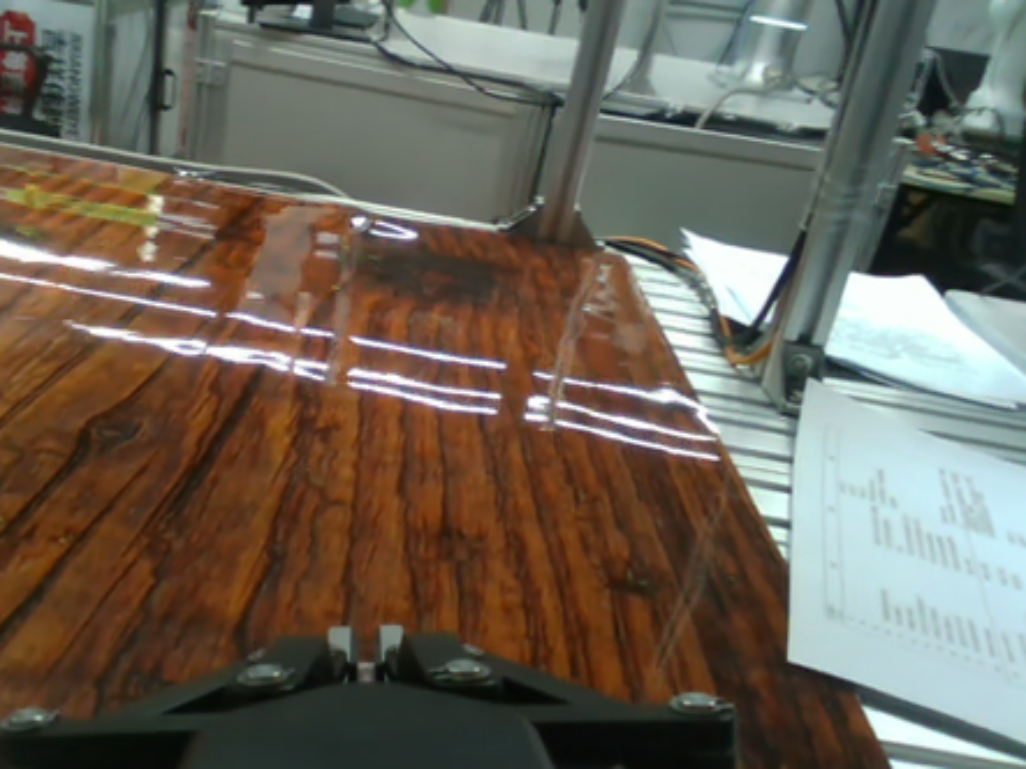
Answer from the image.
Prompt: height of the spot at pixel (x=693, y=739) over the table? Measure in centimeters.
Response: 15.6 cm

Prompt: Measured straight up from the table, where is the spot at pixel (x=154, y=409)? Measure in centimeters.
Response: 0.0 cm

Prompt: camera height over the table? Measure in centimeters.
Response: 24.0 cm

